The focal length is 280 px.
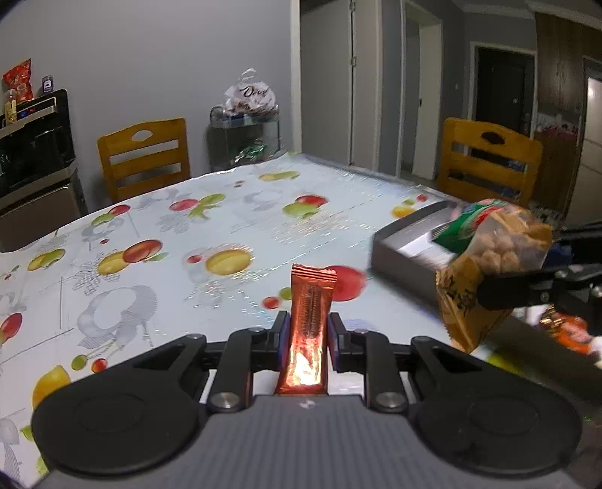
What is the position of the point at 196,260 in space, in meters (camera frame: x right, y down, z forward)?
(-0.131, 0.011, 0.315)

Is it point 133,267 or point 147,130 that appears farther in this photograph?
point 147,130

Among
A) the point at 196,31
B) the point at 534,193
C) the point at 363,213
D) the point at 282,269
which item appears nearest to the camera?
the point at 282,269

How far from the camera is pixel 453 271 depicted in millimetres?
146

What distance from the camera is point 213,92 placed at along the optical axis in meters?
1.250

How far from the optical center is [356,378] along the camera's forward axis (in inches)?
7.20

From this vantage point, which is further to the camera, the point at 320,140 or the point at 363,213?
the point at 320,140

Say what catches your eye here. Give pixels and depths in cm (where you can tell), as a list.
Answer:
- table (225, 210): 44.0 cm
- orange foil snack bar (309, 315): 15.6 cm
- tray (399, 244)

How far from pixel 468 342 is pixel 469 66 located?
13.997ft

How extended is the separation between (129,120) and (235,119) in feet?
1.750

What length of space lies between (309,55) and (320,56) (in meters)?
0.143

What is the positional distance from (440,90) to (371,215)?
10.594ft

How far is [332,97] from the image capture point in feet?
7.621

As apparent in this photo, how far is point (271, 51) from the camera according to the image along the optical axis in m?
1.341

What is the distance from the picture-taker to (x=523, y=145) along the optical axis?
29.44 inches

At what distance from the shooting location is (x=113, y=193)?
990 mm

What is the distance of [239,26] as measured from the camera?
1.145m

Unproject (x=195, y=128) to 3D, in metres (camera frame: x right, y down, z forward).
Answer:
(-0.582, -0.643, 1.278)
